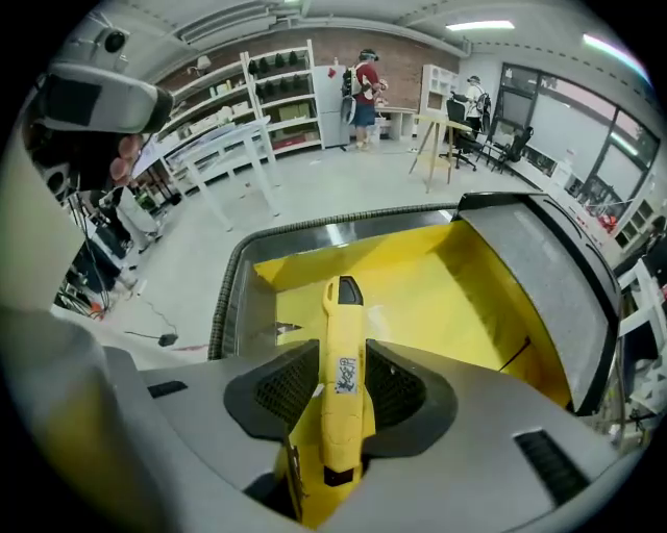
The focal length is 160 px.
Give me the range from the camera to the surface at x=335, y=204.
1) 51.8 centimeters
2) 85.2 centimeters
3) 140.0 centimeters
3)
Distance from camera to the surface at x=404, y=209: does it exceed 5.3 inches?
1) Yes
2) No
1)
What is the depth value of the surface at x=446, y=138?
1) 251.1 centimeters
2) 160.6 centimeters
1)
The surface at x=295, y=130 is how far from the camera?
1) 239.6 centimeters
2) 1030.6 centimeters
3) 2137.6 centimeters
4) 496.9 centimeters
1)
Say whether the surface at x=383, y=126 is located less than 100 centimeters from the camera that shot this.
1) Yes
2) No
2)
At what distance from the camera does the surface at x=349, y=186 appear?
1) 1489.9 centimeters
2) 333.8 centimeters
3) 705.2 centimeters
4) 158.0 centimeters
4)
